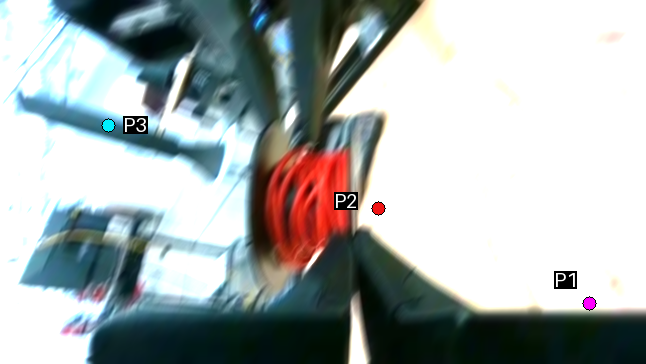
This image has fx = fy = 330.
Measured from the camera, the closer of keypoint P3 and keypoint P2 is keypoint P2.
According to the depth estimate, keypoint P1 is 24 centimetres from the camera.
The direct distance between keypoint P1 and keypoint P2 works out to 27 centimetres.
